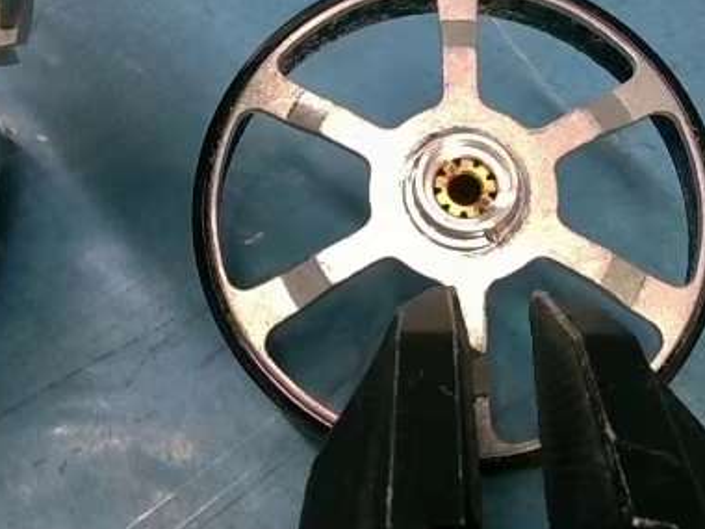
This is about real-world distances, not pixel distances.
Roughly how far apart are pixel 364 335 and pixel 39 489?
5.8cm

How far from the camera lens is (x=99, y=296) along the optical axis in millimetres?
138

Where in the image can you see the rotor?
(461, 197)

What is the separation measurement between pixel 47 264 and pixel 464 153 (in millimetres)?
83

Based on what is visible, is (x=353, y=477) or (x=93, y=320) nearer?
(x=353, y=477)

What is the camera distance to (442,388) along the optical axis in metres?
0.07

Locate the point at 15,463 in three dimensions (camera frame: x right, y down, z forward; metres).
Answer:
(-0.054, 0.032, 0.123)

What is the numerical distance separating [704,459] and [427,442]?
2.6 centimetres

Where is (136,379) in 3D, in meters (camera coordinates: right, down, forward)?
(-0.037, 0.020, 0.130)

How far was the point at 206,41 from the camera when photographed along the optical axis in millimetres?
169

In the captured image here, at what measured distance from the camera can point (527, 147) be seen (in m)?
0.11

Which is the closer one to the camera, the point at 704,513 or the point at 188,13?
the point at 704,513

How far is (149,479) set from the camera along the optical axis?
122 millimetres

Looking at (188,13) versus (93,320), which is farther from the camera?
(188,13)

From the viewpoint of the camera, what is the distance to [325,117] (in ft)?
0.36

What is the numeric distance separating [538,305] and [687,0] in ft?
0.41

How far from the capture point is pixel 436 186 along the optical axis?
10.6cm

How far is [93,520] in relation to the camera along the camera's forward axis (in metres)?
0.12
